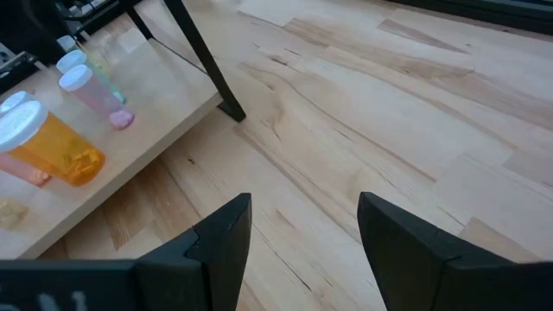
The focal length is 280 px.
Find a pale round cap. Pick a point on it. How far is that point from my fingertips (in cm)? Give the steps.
Where the fingertips would meet: at (304, 204), depth ≈ 10.9 cm
Pale round cap: at (75, 57), depth ≈ 25.9 cm
Forward = object depth - fingertip depth = 25.9 - 10.9 = 15.0 cm
Right of the fingertips ≈ -19.8 cm
Down from the fingertips ≈ -11.1 cm
Distance = sqrt(forward^2 + right^2 + down^2) = sqrt(15.0^2 + (-19.8)^2 + (-11.1)^2) = 27.2 cm
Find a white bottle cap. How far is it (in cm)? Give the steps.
Pixel: (78, 76)
Opposite edges: (63, 88), (88, 68)
Size in the image = sqrt((88 - 63)^2 + (88 - 68)^2) = 32 px
Real size ≈ 2.7 cm
Depth = focal length * real size / size in the image = 280 * 2.7 / 32 = 23.6 cm
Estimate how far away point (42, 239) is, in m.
0.23
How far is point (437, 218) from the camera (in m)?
0.19
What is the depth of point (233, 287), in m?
0.08
